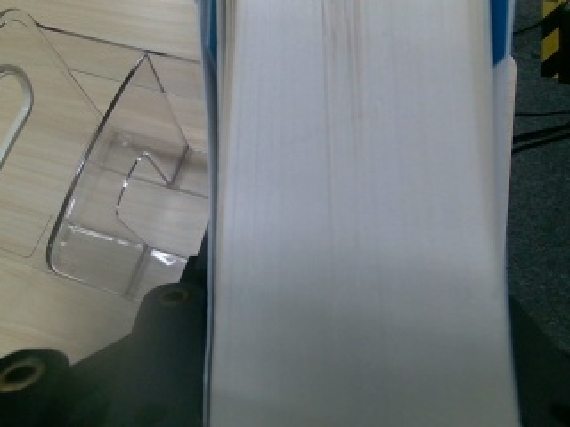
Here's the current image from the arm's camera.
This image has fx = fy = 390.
**Question:** Work out how far the white page block at [357, 221] is from the camera's viewpoint.
**Answer:** 0.067 metres

**Question:** What distance separates the white page block at [357, 221] from the spot at [18, 239]?
**Answer:** 0.354 metres

**Question:** The spot at [177, 171]: how much farther than the spot at [175, 365]?
**Answer:** 0.281 metres

**Question:** Which sits closer to the camera, the spot at [453, 214] or the spot at [139, 171], in this frame?
**Answer:** The spot at [453, 214]

**Question:** The spot at [191, 139] is less than 0.3 metres from camera, true? Write 1 for yes and 0 for no.
**Answer:** 0

**Question:** Tell me how far into the scene the spot at [15, 326] sits, measured from the camera.
**Answer:** 0.301 metres

**Question:** How far does the spot at [18, 239] lie from the point of view of this shot?
**Answer:** 0.324 metres

